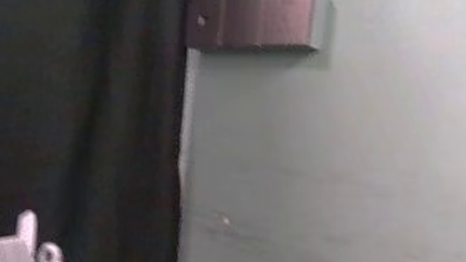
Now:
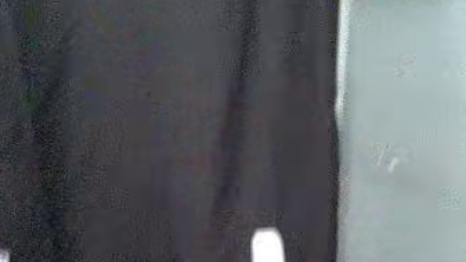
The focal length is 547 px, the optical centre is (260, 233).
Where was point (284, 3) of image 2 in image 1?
[134, 67]
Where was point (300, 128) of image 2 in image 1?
[144, 181]
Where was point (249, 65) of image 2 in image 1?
[98, 118]
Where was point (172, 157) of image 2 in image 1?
[11, 194]
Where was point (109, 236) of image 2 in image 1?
out of view
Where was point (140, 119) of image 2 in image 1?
out of view
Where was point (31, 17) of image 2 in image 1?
out of view
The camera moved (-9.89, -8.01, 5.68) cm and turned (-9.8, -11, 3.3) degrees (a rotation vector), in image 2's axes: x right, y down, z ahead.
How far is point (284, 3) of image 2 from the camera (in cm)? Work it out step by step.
In image 1: (134, 67)
Lens distortion: small
Without the rotation = (134, 67) rotated by (9.8, 11, -3.3) degrees = (224, -31)
Disparity in x = 224 − 284 = -60 px
Pixels from centre = 224 − 260 = -36 px
Depth = (focal length × move right − pixels from centre × move ahead) / disparity = (547 × (-9.89) − (-36) × 5.68) / (-60) = (-5409.83 − (-204.48)) / (-60) = -5205.35 / (-60) = 86.8 cm
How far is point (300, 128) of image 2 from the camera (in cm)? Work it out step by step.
In image 1: (144, 181)
Lens distortion: small
Without the rotation = (144, 181) rotated by (9.8, 11, -3.3) degrees = (244, 90)
Disparity in x = 244 − 300 = -56 px
Pixels from centre = 244 − 260 = -16 px
Depth = (focal length × move right − pixels from centre × move ahead) / disparity = (547 × (-9.89) − (-16) × 5.68) / (-56) = (-5409.83 − (-90.88)) / (-56) = -5318.95 / (-56) = 95.0 cm
